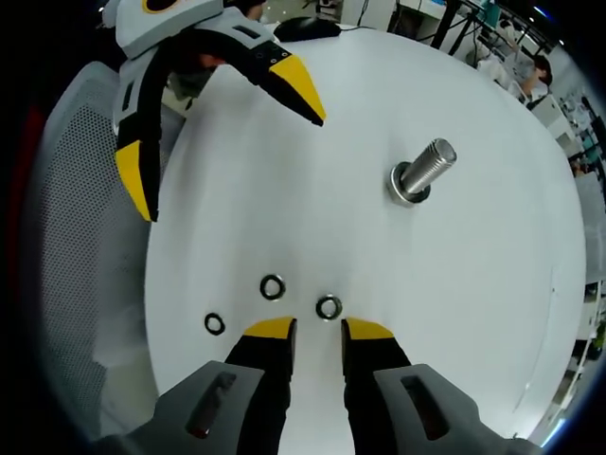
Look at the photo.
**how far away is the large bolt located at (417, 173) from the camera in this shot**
Roughly 11.7 cm from the viewpoint.

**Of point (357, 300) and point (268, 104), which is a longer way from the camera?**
It would be point (268, 104).

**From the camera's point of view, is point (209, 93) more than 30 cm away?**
no

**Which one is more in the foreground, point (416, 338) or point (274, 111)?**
Point (416, 338), I think.

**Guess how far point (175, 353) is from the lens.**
It's 12.8 cm away.

